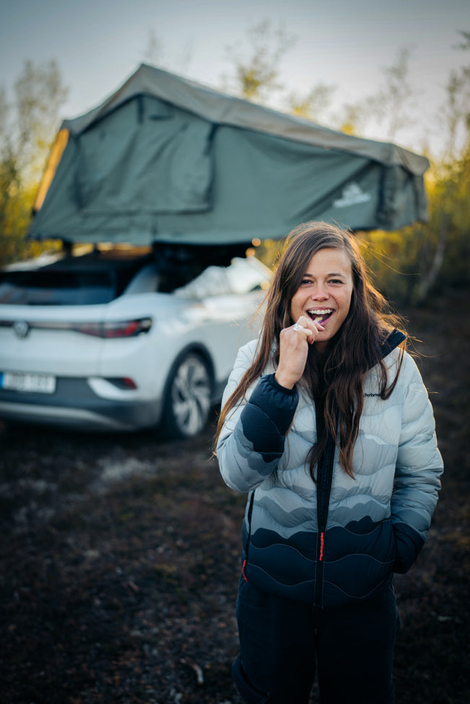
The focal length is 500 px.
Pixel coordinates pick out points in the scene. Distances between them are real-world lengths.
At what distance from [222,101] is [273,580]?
3931 millimetres

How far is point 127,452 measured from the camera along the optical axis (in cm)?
429

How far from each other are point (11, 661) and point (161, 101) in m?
4.22

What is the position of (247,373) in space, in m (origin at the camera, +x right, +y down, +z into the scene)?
(0.04, 0.06, 1.50)

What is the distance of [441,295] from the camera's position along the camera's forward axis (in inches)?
538

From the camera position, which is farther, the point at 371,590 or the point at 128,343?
the point at 128,343

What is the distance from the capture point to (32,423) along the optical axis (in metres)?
4.14

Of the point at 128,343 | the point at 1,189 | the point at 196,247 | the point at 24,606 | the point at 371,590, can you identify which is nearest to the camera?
the point at 371,590

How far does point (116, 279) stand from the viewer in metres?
4.08

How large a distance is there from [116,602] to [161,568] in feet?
1.10

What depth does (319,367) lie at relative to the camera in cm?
152

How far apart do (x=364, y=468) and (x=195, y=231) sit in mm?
3380

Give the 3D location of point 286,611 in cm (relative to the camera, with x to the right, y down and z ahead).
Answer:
(14, 73, 141)

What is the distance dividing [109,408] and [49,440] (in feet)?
3.48

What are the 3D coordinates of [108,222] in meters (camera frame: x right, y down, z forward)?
(-1.17, -1.19, 4.60)

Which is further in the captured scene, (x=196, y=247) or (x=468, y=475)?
(x=196, y=247)

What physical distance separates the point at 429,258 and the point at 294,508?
43.1 ft

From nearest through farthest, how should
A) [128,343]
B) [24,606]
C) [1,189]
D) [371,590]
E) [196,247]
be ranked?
[371,590] → [24,606] → [128,343] → [196,247] → [1,189]

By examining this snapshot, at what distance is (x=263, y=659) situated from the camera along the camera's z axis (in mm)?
1418

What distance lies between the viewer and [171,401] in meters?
4.22

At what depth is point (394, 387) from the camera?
56.6 inches

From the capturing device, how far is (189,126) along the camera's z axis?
435 cm

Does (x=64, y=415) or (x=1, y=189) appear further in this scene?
(x=1, y=189)
